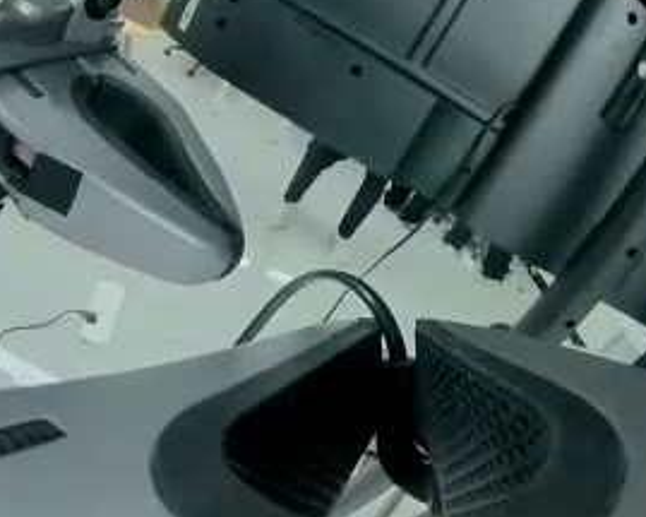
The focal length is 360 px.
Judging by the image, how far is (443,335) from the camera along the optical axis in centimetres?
10.4

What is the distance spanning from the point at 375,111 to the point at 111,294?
1.221 metres

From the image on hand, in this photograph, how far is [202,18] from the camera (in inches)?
13.35

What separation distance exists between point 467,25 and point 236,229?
0.321 m

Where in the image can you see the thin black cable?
(294, 287)

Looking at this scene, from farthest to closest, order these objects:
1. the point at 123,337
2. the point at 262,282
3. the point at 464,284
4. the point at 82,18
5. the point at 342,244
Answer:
the point at 464,284
the point at 342,244
the point at 262,282
the point at 123,337
the point at 82,18

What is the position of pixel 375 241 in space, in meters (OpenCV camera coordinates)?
(0.313, -0.095, 2.226)

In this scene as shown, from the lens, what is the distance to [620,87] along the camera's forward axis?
0.262 meters

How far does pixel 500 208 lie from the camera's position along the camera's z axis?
36.1cm

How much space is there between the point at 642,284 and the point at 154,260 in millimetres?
521

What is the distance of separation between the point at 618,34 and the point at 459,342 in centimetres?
37.2

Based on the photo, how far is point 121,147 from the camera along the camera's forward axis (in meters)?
0.122

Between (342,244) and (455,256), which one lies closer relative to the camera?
(342,244)

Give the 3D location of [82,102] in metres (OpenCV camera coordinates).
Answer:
(-0.089, -0.049, 0.117)

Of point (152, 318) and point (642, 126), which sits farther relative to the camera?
point (152, 318)

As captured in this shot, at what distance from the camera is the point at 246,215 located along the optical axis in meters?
1.869

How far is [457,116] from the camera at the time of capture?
33.8 cm

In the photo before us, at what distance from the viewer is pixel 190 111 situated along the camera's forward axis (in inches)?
89.37
